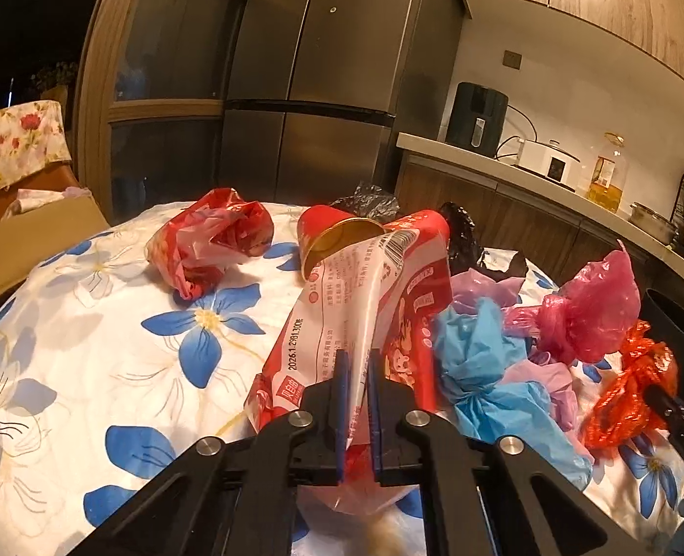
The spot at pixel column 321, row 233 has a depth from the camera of 0.255m.
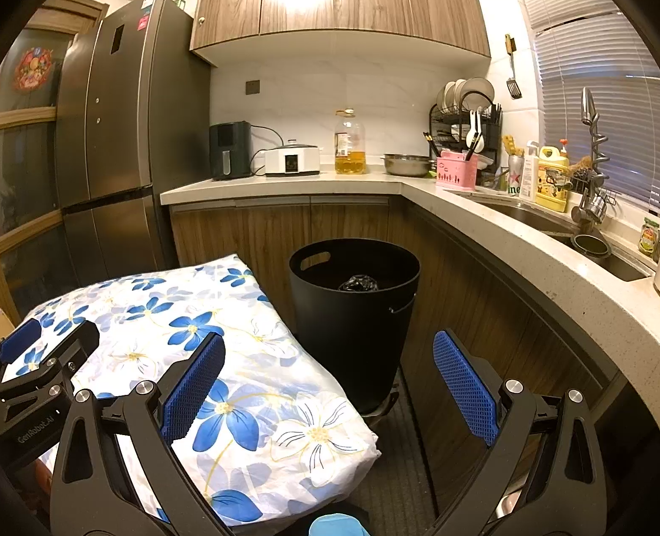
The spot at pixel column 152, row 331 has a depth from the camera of 0.337m.
